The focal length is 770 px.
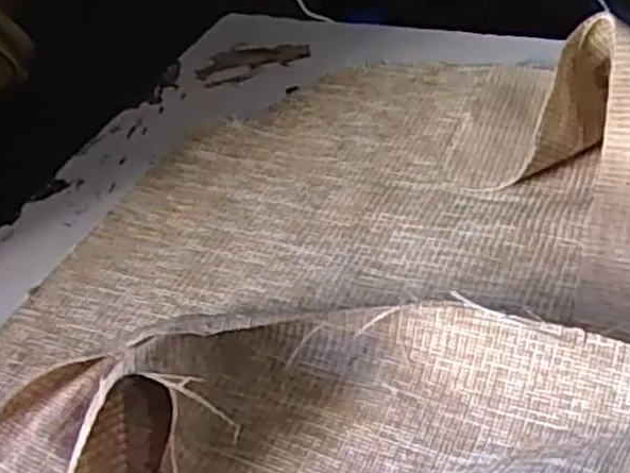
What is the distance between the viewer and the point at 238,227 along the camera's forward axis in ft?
1.877

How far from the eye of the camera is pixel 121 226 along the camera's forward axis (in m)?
0.599

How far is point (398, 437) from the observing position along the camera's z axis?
0.420m

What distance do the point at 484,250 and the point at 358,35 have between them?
1.112 feet

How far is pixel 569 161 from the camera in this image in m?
0.560

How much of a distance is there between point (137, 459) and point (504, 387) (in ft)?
0.666

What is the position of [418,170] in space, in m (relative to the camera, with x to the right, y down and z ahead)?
(0.079, -0.050, 0.582)

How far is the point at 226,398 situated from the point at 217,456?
0.116 ft

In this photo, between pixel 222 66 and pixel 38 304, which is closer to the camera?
pixel 38 304

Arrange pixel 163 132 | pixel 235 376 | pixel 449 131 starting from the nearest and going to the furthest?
pixel 235 376 → pixel 449 131 → pixel 163 132

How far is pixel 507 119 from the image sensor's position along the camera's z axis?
0.604m

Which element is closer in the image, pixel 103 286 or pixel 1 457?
pixel 1 457

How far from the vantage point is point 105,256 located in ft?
1.882

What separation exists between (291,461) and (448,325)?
112 millimetres

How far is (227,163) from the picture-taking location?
63.2 cm

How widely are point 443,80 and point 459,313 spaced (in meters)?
0.296

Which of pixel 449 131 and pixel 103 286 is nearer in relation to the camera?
pixel 103 286

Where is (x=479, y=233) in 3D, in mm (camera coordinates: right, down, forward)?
(112, -2, 518)

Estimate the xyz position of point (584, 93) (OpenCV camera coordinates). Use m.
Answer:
(0.202, -0.107, 0.555)

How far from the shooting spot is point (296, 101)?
68.3 centimetres

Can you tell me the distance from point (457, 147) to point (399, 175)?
54 mm

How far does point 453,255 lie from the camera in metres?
0.509

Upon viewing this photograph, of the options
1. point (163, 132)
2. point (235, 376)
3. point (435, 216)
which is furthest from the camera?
point (163, 132)
